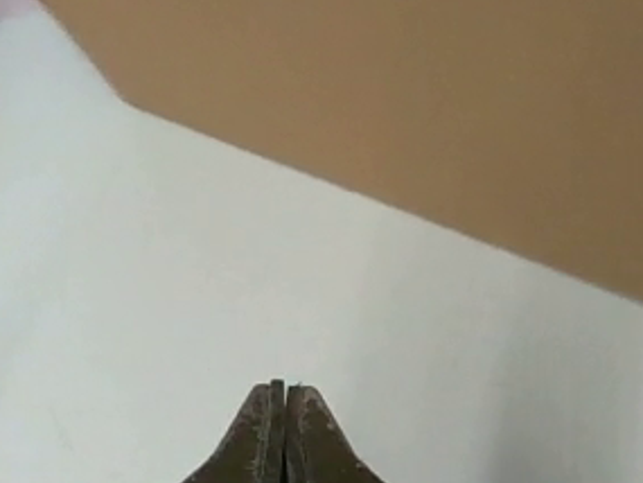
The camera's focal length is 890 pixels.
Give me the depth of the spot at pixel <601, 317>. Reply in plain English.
It's about 25.1 cm away.
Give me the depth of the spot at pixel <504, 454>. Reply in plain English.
It's about 24.1 cm away.
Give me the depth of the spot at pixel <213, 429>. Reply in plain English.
It's about 28.3 cm away.
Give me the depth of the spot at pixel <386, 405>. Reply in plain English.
It's about 26.3 cm away.
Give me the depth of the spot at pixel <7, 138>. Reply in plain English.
It's about 41.8 cm away.
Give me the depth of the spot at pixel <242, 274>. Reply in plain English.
It's about 31.4 cm away.
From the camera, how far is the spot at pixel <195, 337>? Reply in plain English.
Maybe 30.7 cm.
